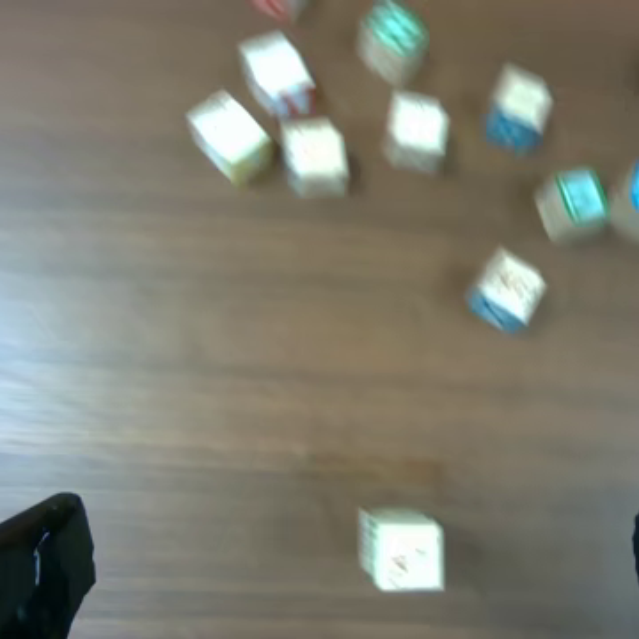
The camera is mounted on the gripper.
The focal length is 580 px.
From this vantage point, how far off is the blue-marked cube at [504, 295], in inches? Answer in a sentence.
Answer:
Relative to the camera, the blue-marked cube at [504, 295] sits at a depth of 13 in.
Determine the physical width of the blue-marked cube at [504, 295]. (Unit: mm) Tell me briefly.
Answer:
The blue-marked cube at [504, 295] is roughly 37 mm across.
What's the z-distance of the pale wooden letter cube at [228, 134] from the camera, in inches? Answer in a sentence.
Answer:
The pale wooden letter cube at [228, 134] lies at roughly 13 in from the camera.
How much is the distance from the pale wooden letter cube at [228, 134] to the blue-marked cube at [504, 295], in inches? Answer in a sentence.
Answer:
Taking depth into account, the pale wooden letter cube at [228, 134] and the blue-marked cube at [504, 295] are 7 in apart.
